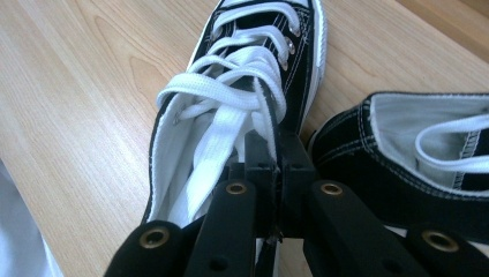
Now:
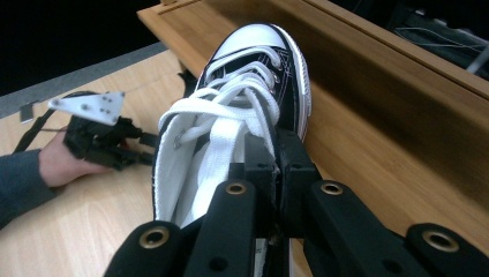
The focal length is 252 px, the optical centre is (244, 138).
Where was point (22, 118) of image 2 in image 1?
out of view
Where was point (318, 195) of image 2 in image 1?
on the gripper
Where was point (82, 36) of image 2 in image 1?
out of view
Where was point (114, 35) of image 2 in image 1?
out of view
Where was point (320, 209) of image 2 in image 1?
on the gripper
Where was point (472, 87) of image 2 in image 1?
out of view
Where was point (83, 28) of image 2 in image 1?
out of view
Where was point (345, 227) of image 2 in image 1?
on the gripper
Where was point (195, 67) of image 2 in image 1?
out of view
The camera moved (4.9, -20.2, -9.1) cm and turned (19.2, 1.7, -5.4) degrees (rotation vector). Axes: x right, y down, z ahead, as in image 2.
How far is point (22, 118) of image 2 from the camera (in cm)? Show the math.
In image 1: out of view, so can't triangulate
Depth by eye ≈ 48.5 cm
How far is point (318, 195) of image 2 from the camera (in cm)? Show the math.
In image 1: it moves with the camera, so can't triangulate
Depth by eye ≈ 6.9 cm
